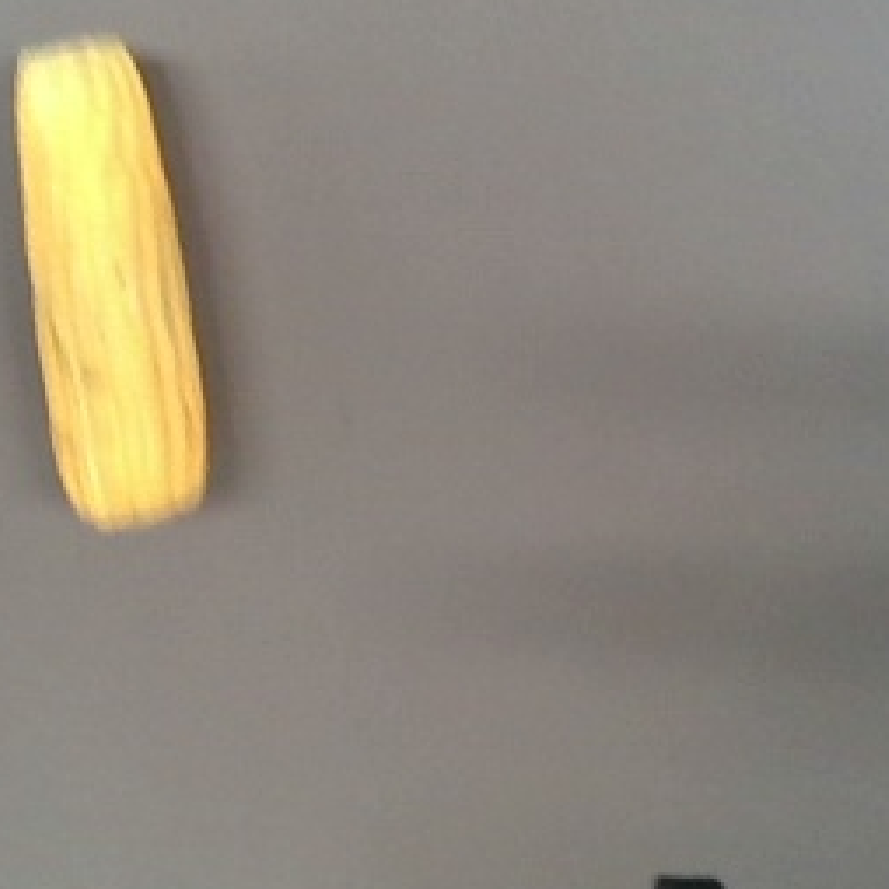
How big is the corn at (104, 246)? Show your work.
Physical span ≈ 15.6 cm
Opposite edges: (76, 40), (142, 522)
Span in the image = sqrt((142 - 76)^2 + (522 - 40)^2) = 486 px
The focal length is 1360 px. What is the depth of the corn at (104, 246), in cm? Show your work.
Depth = focal length * physical span / span in the image = 1360 * 15.6 / 486 = 43.7 cm
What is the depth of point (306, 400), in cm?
47.8
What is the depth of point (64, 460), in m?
0.450
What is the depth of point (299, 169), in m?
0.457
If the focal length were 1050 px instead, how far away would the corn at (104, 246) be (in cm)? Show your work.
Depth = focal length * physical span / span in the image = 1050 * 15.6 / 486 = 33.7 cm
